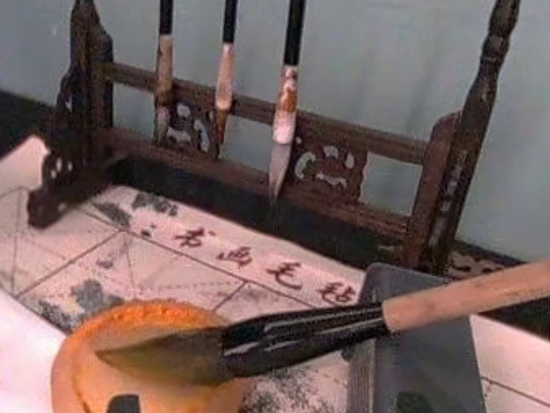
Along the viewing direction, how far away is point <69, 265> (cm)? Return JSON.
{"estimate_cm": 40.2}

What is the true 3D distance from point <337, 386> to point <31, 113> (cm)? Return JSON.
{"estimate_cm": 43.6}

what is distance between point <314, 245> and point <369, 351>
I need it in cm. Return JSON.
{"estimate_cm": 16.9}

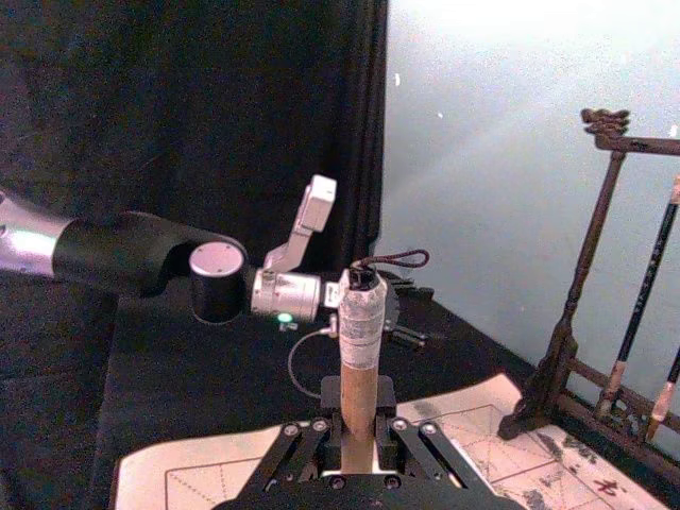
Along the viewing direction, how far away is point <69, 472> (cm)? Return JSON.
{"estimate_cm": 91.7}

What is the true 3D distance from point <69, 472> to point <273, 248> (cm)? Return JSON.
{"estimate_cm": 67.2}

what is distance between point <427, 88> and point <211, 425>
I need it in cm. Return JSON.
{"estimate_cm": 75.7}

